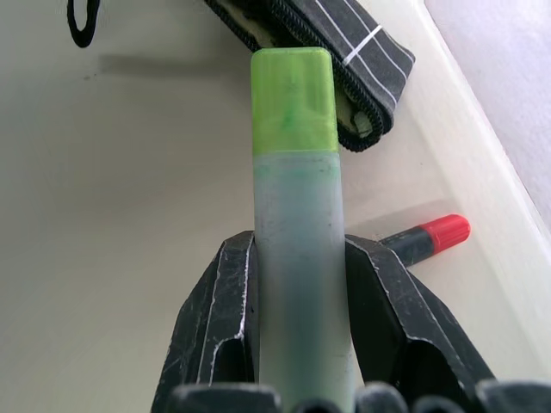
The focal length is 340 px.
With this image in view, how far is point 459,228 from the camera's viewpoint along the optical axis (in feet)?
0.62

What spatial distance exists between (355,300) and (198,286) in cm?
3.6

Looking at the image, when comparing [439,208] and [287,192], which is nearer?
[287,192]

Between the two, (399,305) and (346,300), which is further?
(346,300)

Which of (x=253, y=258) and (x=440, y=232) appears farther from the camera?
(x=440, y=232)

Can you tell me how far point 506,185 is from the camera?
0.22 m

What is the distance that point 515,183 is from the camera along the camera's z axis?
225mm

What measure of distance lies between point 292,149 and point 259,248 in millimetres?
26

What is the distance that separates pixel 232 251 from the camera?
0.08 m

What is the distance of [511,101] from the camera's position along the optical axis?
0.24m

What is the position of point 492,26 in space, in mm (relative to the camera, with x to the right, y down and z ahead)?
(162, -133, 247)

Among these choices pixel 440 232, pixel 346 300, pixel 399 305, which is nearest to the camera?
pixel 399 305

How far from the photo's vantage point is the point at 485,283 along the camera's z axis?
0.659ft

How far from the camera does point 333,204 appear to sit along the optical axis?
0.09 m

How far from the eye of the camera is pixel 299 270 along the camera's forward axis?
82 mm

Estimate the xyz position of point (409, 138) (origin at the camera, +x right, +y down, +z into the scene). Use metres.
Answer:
(0.084, -0.041, 0.206)

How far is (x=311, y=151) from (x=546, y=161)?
0.787 feet

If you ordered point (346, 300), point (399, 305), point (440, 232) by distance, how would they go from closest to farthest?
point (399, 305) < point (346, 300) < point (440, 232)

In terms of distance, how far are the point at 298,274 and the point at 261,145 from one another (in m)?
0.03

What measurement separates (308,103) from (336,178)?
0.02 metres

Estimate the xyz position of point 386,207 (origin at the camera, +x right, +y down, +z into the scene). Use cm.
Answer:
(6.5, 0.1, 19.0)

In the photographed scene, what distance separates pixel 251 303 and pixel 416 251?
0.13 metres

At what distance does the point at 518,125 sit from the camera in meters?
0.24
